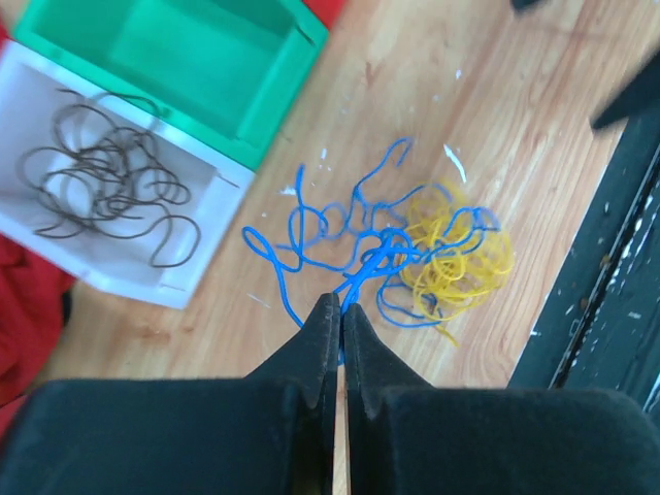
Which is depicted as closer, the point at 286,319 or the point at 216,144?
the point at 216,144

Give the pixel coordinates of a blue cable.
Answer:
[375,251]

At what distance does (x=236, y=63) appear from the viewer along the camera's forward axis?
0.374 m

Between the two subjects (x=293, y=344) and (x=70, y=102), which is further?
(x=70, y=102)

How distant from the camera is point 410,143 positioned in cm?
36.0

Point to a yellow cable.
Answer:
[451, 260]

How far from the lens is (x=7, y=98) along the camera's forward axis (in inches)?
12.55

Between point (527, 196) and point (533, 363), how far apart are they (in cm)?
13.5

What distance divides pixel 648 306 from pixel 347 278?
23.9 cm

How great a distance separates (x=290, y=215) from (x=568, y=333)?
0.806 ft

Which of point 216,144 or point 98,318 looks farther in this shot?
point 98,318

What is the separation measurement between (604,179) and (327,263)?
0.768 ft

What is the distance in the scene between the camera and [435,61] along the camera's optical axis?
1.176ft

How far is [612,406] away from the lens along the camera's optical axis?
0.109 ft

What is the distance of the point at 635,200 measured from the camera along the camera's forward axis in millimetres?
348

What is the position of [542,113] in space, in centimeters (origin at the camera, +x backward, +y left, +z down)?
(-34.9, -17.0, -10.7)

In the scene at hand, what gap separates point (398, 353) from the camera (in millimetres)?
360

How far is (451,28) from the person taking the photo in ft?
1.173

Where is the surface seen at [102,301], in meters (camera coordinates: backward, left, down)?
(-0.386, 0.195, 0.047)
